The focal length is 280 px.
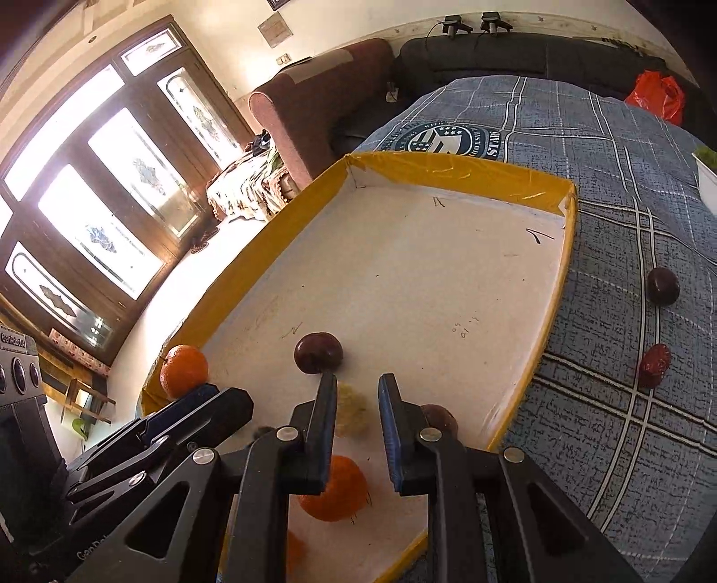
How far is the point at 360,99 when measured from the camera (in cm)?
114.7

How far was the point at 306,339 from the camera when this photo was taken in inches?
6.50

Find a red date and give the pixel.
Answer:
[654,364]

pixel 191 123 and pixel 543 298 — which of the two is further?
pixel 191 123

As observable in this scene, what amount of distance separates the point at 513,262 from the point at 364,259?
11.3cm

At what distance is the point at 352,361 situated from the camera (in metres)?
0.172

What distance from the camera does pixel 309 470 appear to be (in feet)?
0.217

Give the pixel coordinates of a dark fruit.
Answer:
[663, 285]

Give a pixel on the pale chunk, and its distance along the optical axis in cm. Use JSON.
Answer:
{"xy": [352, 412], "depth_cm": 14.3}

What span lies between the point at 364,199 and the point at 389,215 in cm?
4.1

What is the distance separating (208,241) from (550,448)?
2.837 meters

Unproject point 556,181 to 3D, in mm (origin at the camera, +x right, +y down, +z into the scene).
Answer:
(142, -90, 139)

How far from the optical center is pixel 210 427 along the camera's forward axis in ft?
0.323

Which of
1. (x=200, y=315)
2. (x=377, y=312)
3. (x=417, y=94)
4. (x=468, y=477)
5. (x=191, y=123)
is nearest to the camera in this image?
(x=468, y=477)

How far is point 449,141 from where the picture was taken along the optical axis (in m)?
0.276

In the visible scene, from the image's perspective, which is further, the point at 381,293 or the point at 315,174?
the point at 315,174

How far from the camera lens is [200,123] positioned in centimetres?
212.3

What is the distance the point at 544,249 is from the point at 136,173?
314.0cm

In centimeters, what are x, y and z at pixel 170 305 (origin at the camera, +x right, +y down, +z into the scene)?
(-161.4, -4.0, 203.1)

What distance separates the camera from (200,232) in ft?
8.607
